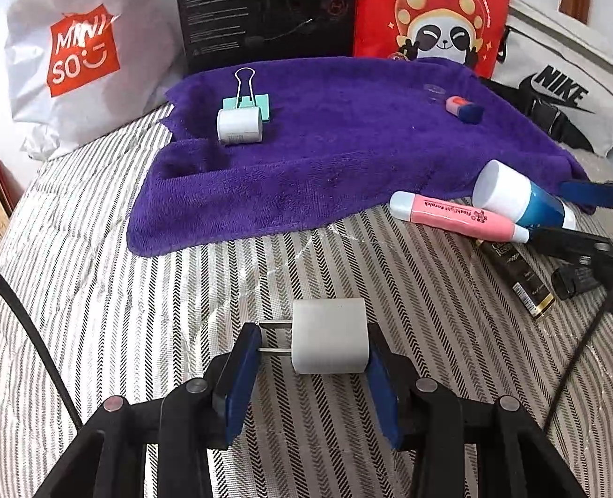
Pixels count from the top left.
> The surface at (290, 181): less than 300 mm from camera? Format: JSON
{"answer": true}
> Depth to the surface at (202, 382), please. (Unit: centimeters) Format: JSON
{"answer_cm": 7.4}
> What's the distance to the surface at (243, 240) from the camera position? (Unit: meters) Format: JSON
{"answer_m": 0.160}
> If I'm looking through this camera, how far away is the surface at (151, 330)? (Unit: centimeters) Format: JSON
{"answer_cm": 12.6}
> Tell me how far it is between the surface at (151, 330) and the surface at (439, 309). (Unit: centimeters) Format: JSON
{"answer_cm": 14.7}
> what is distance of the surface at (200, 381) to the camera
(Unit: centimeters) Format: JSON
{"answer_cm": 7.5}
